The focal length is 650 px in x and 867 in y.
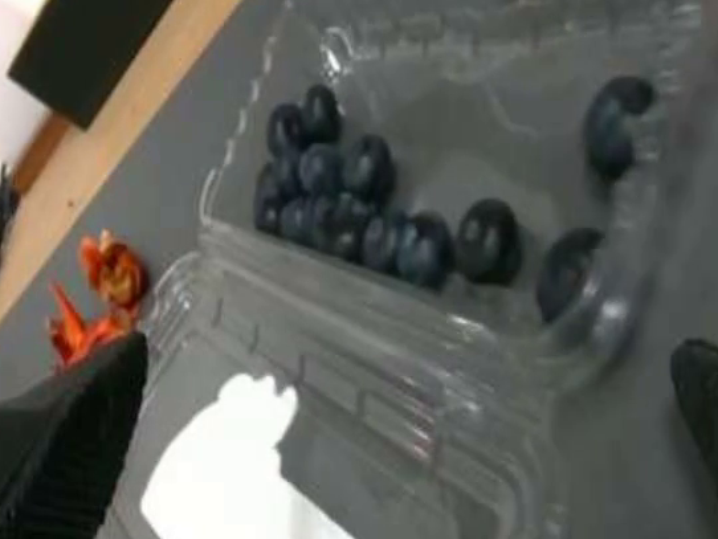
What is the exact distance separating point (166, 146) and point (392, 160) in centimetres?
24.5

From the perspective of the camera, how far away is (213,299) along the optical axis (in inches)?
12.12

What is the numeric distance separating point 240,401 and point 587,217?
14.8 cm

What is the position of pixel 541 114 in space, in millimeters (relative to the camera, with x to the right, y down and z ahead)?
(56, -35, 200)

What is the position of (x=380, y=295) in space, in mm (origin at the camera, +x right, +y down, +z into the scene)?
(7, 7, 223)

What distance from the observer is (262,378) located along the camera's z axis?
25.4 cm

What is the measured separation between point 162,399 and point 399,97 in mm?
157

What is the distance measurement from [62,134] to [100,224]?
0.28 m

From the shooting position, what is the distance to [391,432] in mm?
195

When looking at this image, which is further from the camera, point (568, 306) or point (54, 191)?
point (54, 191)

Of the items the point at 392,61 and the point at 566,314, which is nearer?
the point at 566,314

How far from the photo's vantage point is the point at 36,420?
0.09m

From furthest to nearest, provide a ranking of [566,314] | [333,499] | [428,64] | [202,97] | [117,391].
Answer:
1. [202,97]
2. [428,64]
3. [333,499]
4. [566,314]
5. [117,391]

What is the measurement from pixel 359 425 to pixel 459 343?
0.04 m

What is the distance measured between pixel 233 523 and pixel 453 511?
9.9 cm

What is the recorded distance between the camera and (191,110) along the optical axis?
1.417ft

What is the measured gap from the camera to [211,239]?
0.34m

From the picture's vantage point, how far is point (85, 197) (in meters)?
0.55

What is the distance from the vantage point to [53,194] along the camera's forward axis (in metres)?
0.65

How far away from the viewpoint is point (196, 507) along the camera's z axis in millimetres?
254

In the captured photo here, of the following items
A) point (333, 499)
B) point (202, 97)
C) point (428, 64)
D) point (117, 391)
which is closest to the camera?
point (117, 391)

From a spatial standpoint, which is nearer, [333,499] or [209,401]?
[333,499]

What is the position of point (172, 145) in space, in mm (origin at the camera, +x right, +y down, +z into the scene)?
(-124, -62, 432)
